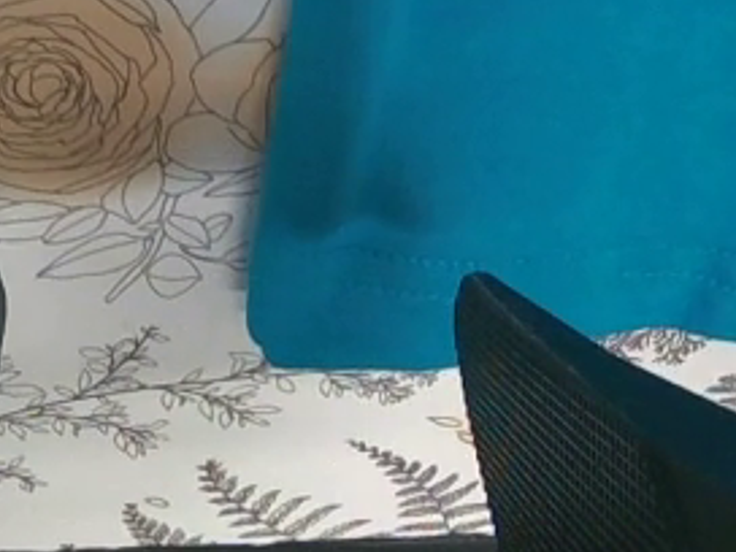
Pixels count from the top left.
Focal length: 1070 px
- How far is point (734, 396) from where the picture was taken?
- 23.2 cm
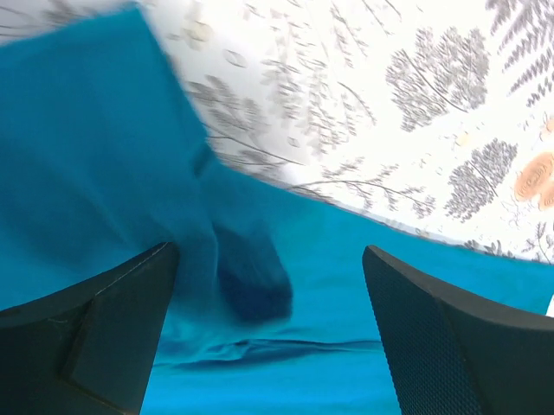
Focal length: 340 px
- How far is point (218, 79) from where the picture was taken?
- 13.6 cm
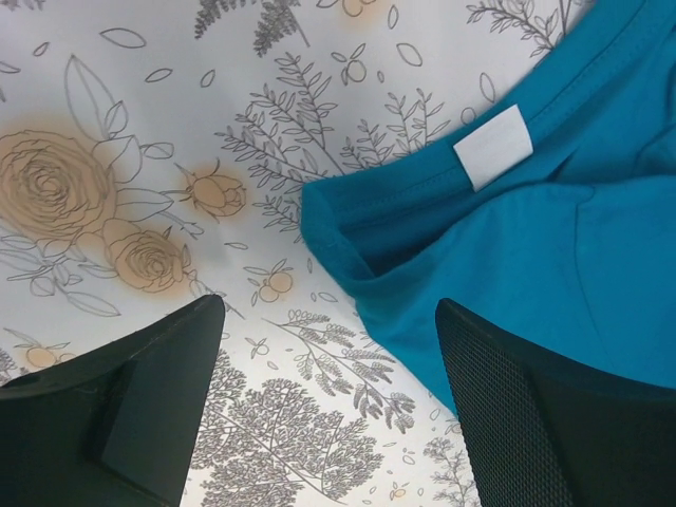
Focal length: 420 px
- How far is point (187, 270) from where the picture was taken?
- 16.4 cm
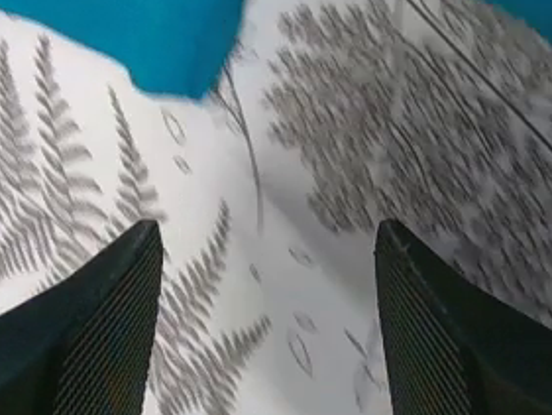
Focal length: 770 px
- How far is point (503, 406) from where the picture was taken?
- 6.9 cm
